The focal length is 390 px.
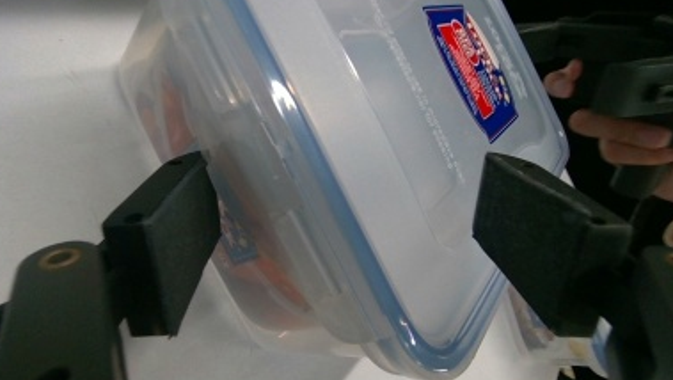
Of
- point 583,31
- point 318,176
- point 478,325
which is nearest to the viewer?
point 318,176

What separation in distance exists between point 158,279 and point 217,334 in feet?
0.206

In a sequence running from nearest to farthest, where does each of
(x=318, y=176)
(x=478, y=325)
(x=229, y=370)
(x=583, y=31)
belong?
1. (x=318, y=176)
2. (x=478, y=325)
3. (x=229, y=370)
4. (x=583, y=31)

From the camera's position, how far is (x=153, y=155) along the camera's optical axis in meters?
0.124

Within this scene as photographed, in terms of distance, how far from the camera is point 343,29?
3.84 inches

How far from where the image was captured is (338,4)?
9.9 cm

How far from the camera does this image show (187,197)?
78mm

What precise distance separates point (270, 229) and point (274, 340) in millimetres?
57

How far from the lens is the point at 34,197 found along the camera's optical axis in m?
0.098

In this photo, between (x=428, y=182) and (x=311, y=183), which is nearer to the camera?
(x=311, y=183)

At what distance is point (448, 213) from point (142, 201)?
0.070m

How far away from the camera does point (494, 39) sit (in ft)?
0.574

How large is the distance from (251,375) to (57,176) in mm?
84

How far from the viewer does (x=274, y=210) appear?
8.5 centimetres

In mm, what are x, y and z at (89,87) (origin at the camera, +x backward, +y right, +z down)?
(-116, -77, -32)

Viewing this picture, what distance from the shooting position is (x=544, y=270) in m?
0.085

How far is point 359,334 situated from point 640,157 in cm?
23.9

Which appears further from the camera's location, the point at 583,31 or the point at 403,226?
the point at 583,31

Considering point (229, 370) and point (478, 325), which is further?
point (229, 370)

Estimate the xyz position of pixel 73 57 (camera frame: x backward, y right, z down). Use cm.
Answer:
(-11.5, -8.1, -4.1)

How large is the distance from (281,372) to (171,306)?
0.249 ft

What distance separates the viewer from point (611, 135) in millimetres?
235

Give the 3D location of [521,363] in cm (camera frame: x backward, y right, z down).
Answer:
(-25.0, 11.8, 11.1)
